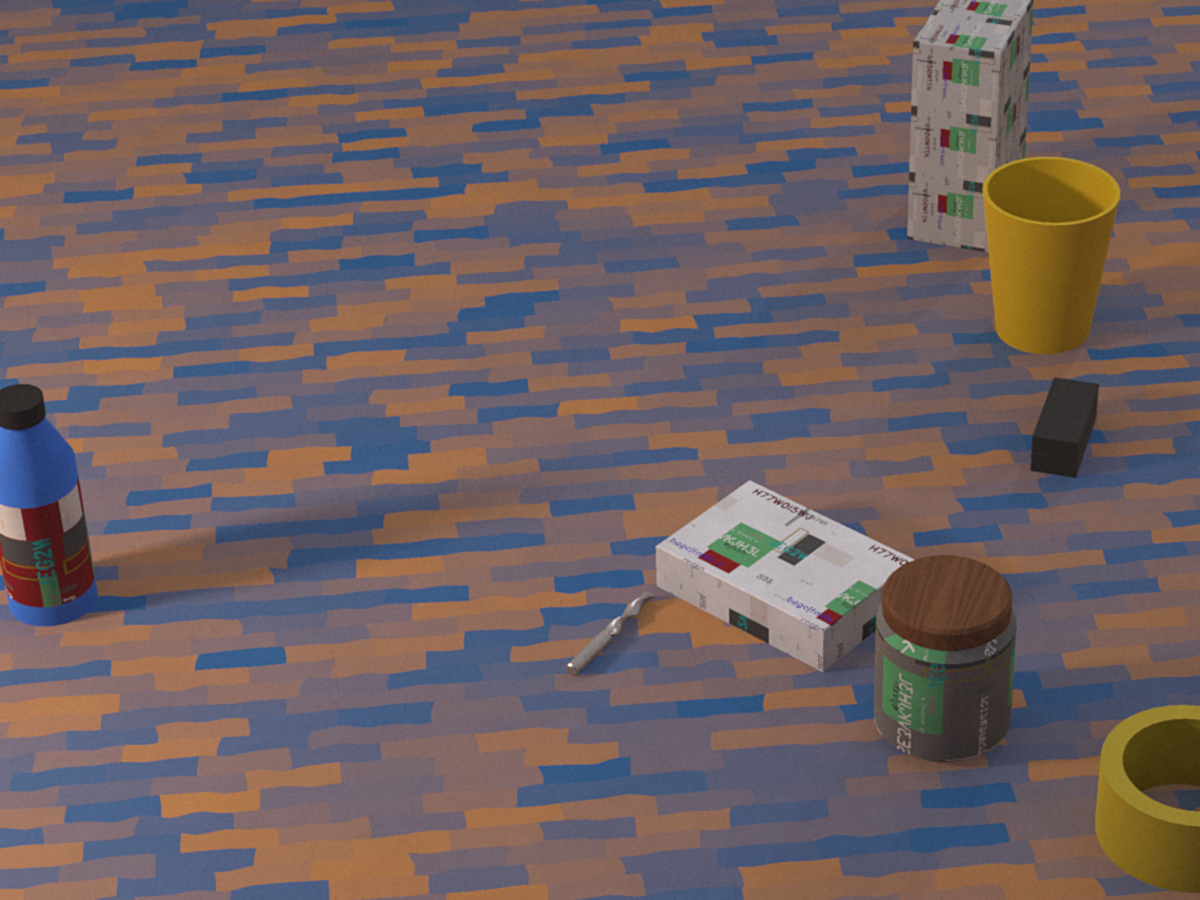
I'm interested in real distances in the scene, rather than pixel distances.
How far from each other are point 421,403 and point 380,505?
4.64 inches

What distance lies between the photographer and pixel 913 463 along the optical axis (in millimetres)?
1906

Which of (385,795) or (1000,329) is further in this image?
(1000,329)

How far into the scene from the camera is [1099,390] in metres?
1.97

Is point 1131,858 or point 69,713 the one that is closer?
point 1131,858

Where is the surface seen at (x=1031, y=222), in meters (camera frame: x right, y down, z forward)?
(0.285, -0.150, 1.935)

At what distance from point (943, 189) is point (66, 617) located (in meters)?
0.71

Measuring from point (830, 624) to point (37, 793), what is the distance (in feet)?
1.53

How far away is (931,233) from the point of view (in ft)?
6.97

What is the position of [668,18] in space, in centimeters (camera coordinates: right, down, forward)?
(5.7, -35.9, 244.0)

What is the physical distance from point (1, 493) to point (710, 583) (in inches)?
16.81

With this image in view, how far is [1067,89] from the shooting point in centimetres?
231.5

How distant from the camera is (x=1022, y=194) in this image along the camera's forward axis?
201.3 centimetres

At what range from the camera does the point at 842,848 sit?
161.0 cm

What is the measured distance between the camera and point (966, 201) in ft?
6.89

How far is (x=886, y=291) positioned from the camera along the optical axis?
207.9 centimetres
